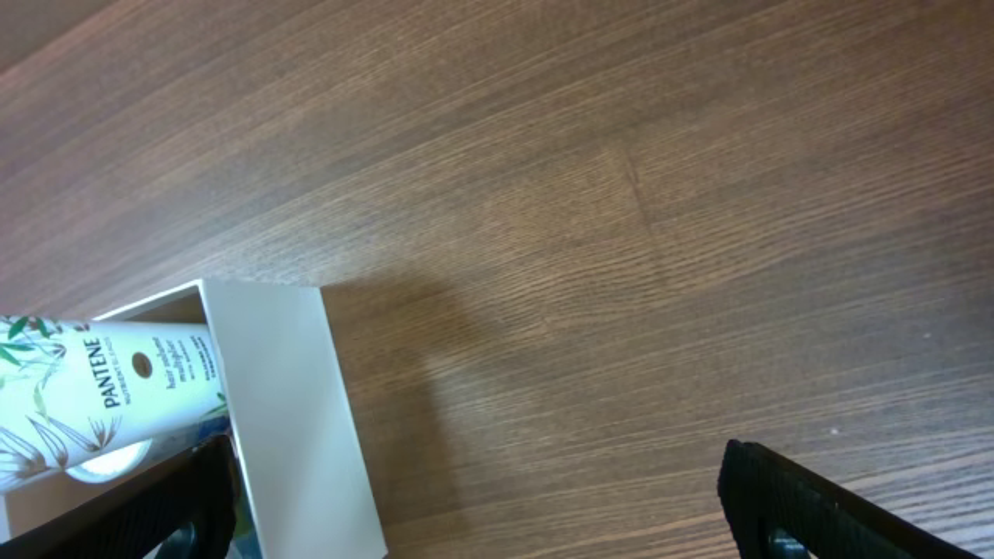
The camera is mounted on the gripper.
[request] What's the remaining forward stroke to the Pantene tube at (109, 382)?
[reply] Approximately 9.5 centimeters.
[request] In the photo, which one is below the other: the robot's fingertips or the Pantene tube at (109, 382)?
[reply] In the photo, the robot's fingertips are below the Pantene tube at (109, 382).
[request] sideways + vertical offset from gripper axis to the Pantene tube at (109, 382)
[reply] Aligning the claw with the Pantene tube at (109, 382) in the end effector's frame takes 15.7 centimeters left and 5.3 centimeters down.
